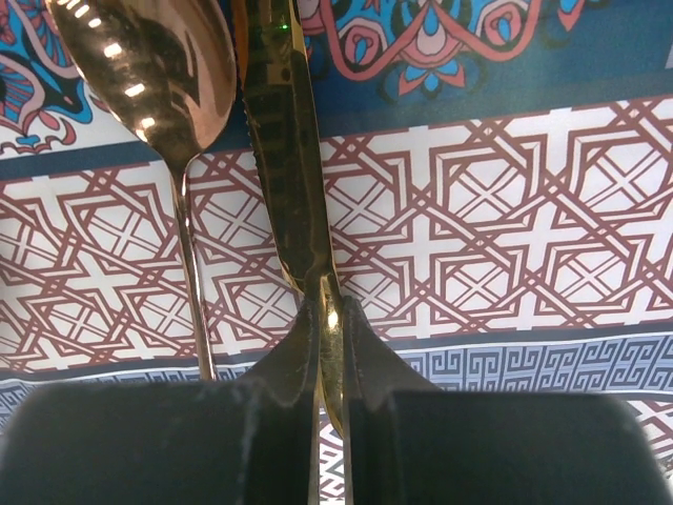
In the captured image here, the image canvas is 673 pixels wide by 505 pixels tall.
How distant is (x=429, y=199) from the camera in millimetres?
124

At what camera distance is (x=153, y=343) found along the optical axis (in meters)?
0.165

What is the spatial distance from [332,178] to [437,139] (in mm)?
32

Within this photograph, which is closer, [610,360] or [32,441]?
[32,441]

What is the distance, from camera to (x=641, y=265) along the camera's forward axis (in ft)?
0.449

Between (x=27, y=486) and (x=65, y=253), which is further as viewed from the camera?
(x=65, y=253)

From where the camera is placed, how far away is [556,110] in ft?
0.359

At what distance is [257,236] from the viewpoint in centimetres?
13.4

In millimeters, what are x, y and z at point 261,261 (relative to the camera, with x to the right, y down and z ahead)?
(-26, 1, 141)

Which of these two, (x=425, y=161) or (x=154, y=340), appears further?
(x=154, y=340)

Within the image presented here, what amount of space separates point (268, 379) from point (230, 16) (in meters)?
0.082

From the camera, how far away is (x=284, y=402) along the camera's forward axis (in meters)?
0.041

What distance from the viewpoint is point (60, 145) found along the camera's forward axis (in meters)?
0.118

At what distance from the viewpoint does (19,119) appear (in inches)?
4.48

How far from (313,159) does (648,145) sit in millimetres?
93

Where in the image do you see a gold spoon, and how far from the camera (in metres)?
(146, 75), 0.089 metres

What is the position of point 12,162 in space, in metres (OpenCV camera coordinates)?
(-0.097, -0.029, 0.121)

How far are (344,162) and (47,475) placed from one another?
102mm

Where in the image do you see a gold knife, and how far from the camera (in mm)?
(279, 137), 108 mm
